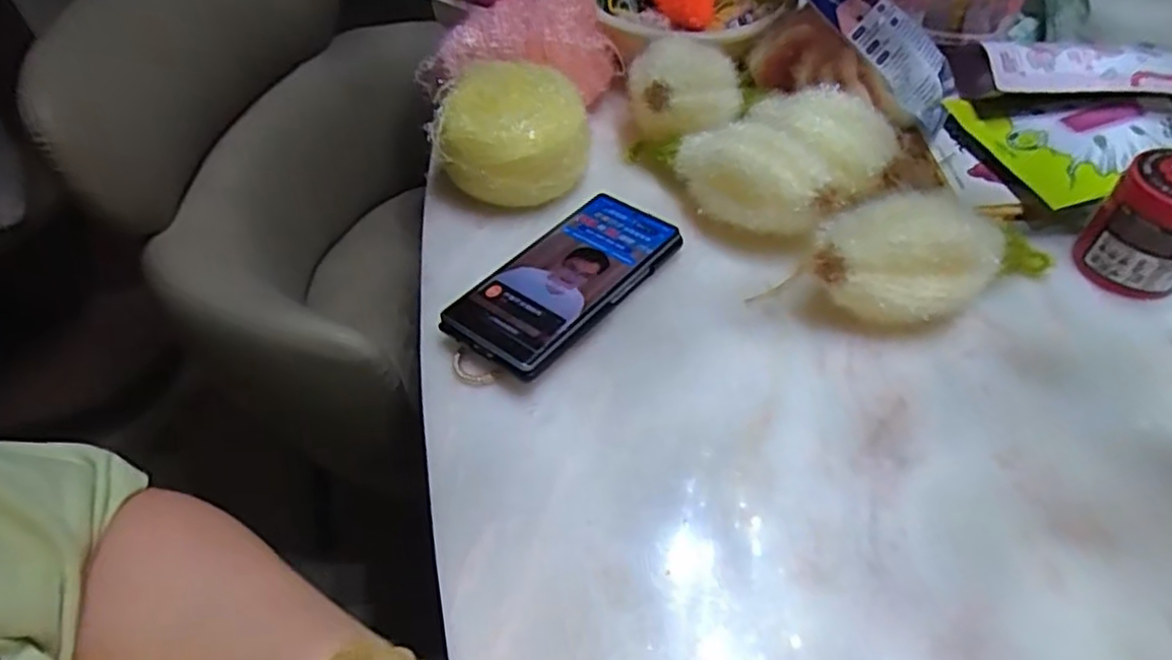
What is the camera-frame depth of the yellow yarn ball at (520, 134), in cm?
52.6
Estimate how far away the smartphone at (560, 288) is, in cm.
45.3
